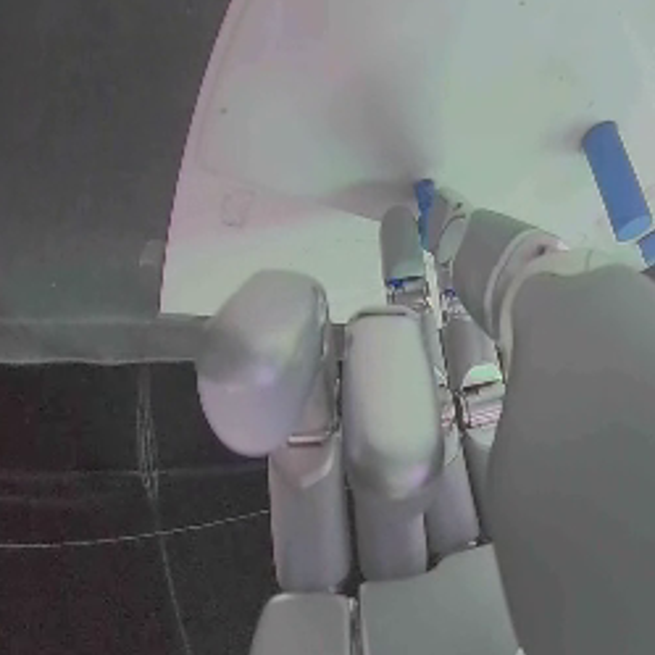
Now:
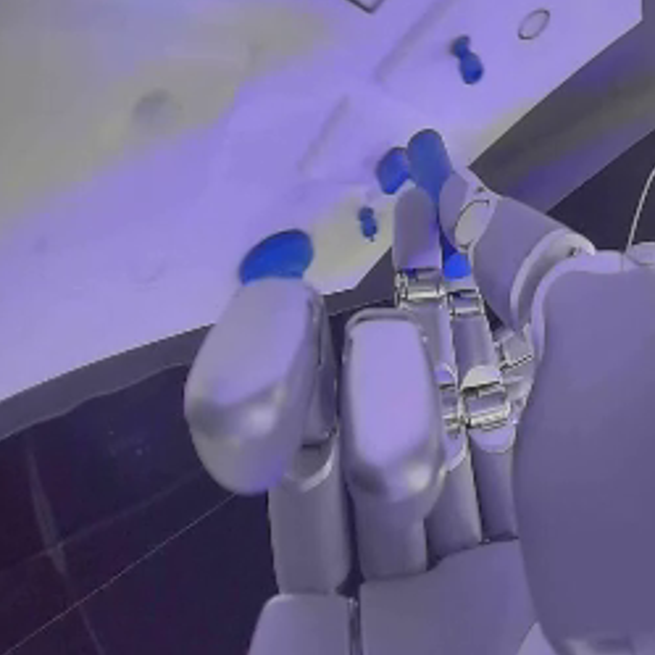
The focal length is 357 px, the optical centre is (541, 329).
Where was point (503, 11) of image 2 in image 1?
out of view
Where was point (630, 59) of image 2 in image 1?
out of view
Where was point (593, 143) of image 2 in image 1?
out of view
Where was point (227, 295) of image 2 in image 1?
hidden
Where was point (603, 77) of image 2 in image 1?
out of view
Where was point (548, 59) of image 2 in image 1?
out of view
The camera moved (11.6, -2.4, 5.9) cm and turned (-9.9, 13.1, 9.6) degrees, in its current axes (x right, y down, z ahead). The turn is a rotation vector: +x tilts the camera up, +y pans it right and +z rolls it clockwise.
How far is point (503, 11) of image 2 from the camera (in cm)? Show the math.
In image 1: out of view, so can't triangulate
Depth by eye ≈ 17.1 cm
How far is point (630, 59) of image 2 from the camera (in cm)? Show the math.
In image 1: out of view, so can't triangulate
Depth by eye ≈ 32.5 cm
